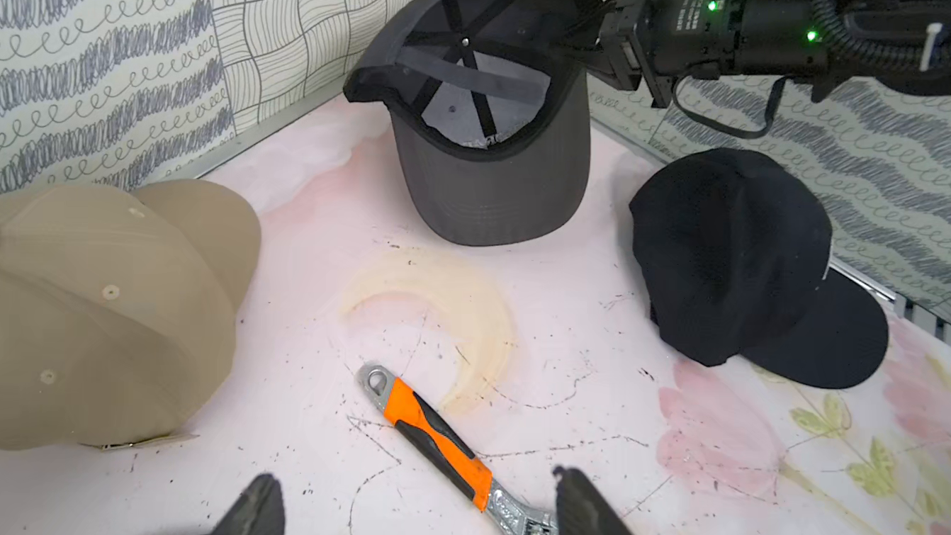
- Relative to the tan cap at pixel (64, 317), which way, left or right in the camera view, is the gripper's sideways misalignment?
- Right
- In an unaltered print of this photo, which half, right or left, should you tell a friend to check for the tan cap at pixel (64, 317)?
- Left
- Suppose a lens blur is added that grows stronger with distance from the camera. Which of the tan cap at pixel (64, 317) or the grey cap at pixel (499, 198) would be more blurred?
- The grey cap
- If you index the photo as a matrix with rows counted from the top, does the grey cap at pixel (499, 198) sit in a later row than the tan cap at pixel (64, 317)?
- No
